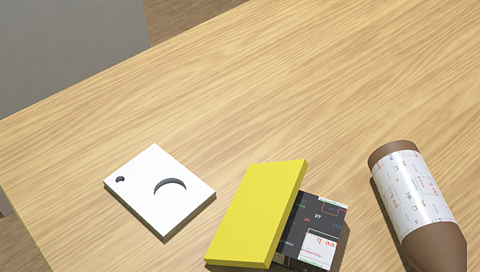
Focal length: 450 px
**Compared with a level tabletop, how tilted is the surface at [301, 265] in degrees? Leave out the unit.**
90

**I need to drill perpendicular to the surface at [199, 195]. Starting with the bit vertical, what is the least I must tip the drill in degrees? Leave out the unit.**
0

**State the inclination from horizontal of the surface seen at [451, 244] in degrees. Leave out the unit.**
26

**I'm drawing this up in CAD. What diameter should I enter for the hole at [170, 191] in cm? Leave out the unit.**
3.9

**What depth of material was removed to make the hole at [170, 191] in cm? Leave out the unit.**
0.7

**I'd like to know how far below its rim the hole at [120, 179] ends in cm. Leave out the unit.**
0.7

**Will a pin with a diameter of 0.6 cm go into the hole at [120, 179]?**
Yep

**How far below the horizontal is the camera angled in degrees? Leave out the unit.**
49

